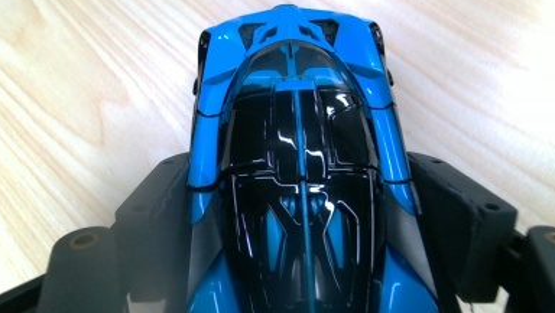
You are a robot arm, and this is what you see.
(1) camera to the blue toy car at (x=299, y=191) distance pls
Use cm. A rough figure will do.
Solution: Around 7 cm.
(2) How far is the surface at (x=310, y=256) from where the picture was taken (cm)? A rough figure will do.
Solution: It's roughly 7 cm from the lens.
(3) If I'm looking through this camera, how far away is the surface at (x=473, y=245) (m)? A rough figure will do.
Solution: Maybe 0.07 m.
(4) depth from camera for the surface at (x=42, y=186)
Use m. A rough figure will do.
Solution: The camera is 0.13 m from the surface at (x=42, y=186).
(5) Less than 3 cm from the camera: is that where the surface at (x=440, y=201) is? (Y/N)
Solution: N
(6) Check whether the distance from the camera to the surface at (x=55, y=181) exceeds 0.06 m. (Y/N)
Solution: Y
